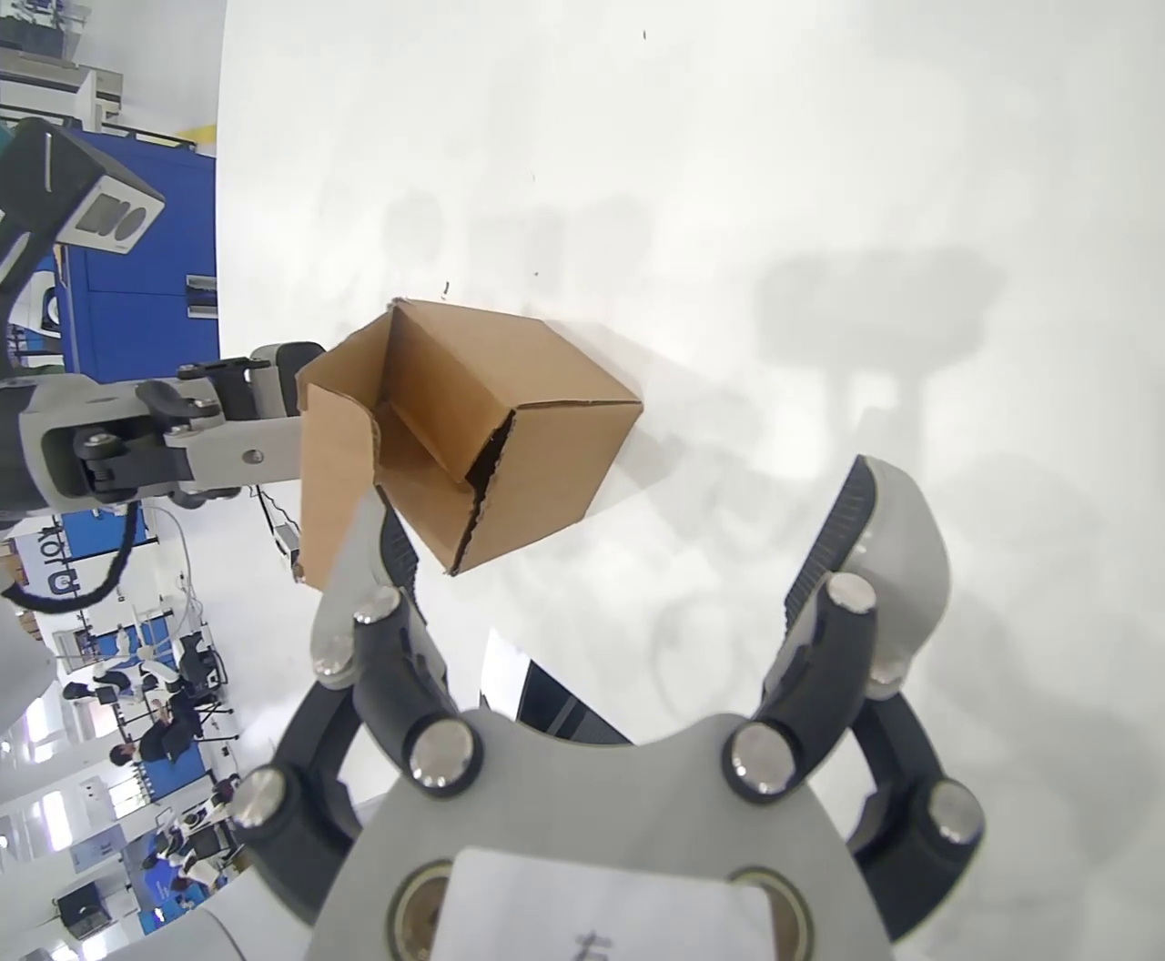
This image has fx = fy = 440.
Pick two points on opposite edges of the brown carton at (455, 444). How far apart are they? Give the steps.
True size ~ 13.0 cm
Endpoints: (302, 445), (622, 443)
Apparent size = sqrt((622 - 302)**2 + (445 - 443)**2) = 320 px
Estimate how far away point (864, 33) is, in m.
0.14
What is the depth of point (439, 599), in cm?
33.5
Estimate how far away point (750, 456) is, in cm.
18.0
